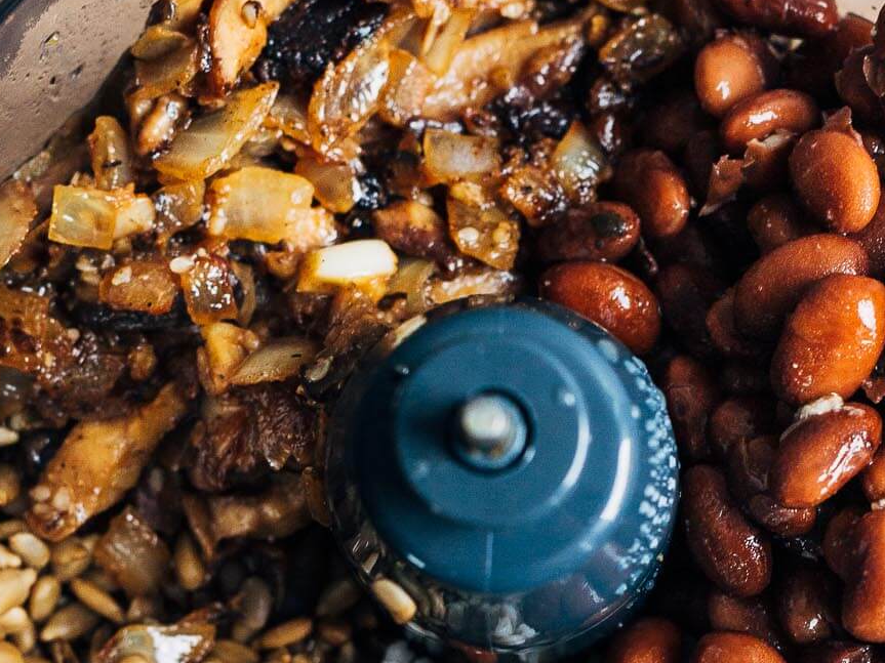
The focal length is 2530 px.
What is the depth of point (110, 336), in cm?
27.0
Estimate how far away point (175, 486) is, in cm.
27.4
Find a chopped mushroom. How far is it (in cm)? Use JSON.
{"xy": [102, 463], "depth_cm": 27.1}
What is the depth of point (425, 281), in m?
0.27
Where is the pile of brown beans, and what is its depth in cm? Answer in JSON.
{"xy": [850, 444], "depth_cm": 24.7}
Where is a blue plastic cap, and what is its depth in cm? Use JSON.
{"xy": [507, 479], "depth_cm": 24.4}
